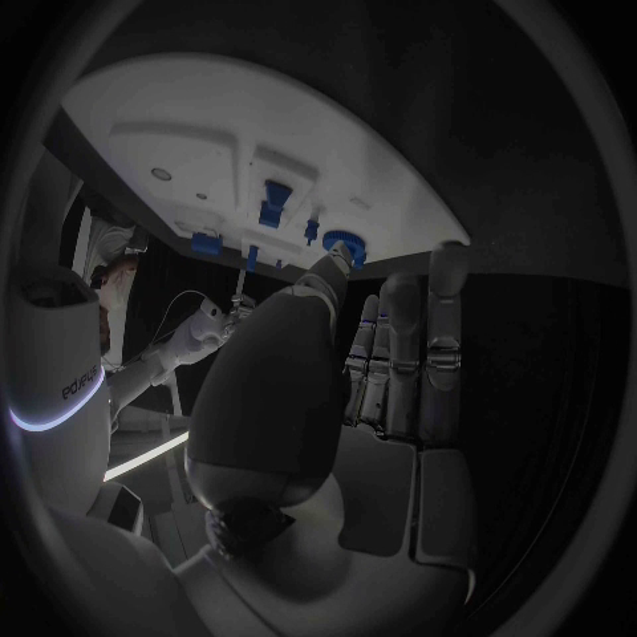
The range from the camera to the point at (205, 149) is 0.093 meters.
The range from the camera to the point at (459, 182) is 0.099 meters.
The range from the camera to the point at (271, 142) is 0.102 meters.
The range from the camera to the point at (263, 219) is 0.167 meters.
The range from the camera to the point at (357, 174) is 0.121 meters.
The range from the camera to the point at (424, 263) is 0.244 meters.
